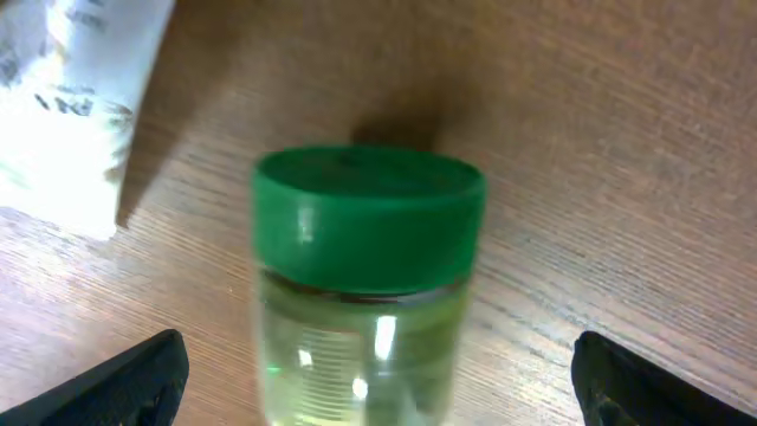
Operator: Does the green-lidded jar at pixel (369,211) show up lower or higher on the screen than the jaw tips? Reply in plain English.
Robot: In the image, the green-lidded jar at pixel (369,211) appears higher than the jaw tips.
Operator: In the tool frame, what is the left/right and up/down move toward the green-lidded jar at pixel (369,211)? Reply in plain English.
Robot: Move the gripper 0.0 inches left and 1.3 inches up.
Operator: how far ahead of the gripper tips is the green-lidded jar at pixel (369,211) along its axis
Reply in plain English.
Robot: 0.4 inches more.
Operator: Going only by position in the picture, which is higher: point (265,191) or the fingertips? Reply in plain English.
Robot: Point (265,191) is higher in the picture.
